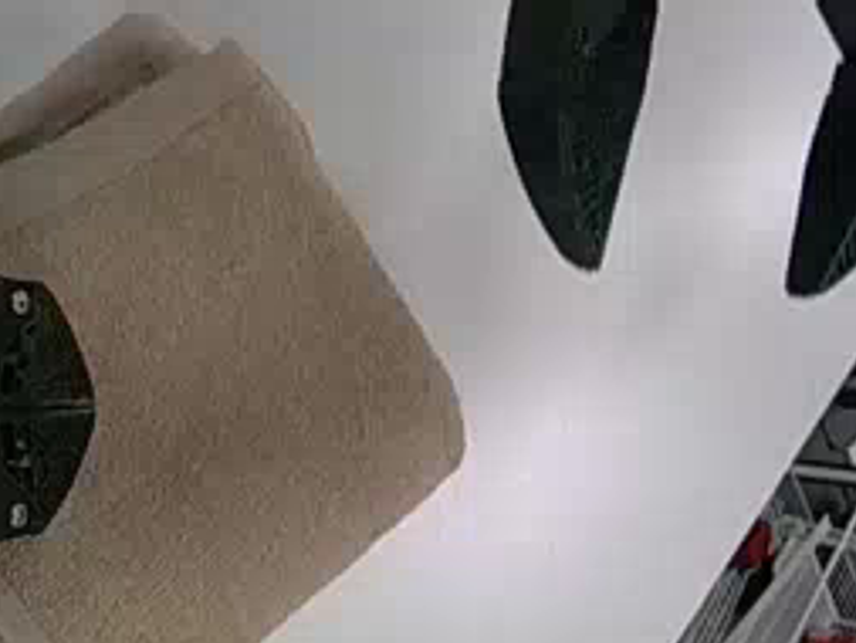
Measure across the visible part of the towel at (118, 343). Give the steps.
True span ~ 16.2 cm
Edge pixels: (12, 164), (283, 618)
Span in the image = sqrt((283 - 12)**2 + (618 - 164)**2) = 529 px
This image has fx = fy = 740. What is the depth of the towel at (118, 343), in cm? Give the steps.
Depth = focal length * true span / span in the image = 740 * 16.2 / 529 = 22.7 cm
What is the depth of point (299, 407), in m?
0.241
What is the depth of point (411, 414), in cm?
26.2
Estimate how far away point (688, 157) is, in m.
0.447
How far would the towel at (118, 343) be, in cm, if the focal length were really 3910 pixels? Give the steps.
Depth = focal length * true span / span in the image = 3910 * 16.2 / 529 = 119.7 cm
